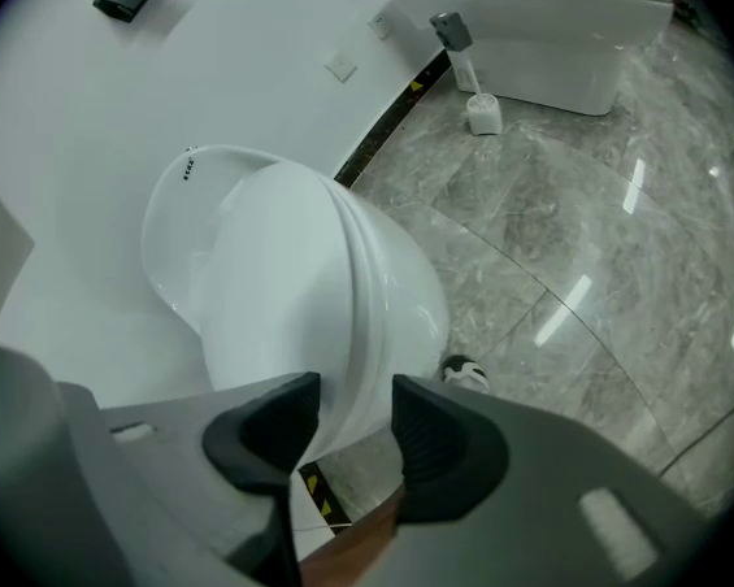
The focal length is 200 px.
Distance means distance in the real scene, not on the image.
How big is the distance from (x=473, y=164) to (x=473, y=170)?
0.086 ft

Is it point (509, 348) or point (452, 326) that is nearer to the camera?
point (509, 348)

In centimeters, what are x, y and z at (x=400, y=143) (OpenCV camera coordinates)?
(14.5, -60.5, 67.0)

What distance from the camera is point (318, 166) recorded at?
668 millimetres

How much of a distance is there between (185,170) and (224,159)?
0.307 feet

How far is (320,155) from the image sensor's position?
2.089 ft

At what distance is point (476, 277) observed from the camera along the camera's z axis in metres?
0.469

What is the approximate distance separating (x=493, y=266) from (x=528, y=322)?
157 mm

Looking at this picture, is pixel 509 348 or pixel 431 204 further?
pixel 431 204

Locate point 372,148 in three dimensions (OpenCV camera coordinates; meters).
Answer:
(0.029, -0.620, 0.721)

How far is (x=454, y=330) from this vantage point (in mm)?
485

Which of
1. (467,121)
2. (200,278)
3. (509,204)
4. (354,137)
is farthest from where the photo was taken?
(354,137)

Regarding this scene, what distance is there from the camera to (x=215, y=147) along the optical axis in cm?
26.8

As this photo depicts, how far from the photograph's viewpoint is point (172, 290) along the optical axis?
13.52 inches

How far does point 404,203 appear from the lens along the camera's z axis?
623 millimetres

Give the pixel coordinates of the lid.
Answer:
(277,285)

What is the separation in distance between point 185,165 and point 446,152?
74.3cm

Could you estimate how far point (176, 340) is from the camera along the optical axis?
1.793ft
